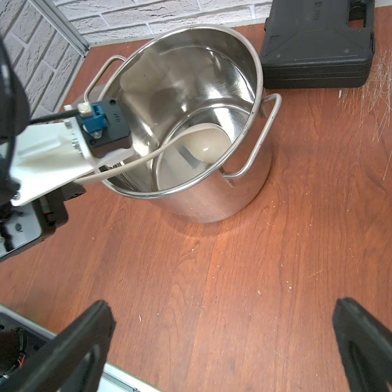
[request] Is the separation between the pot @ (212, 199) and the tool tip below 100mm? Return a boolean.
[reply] false
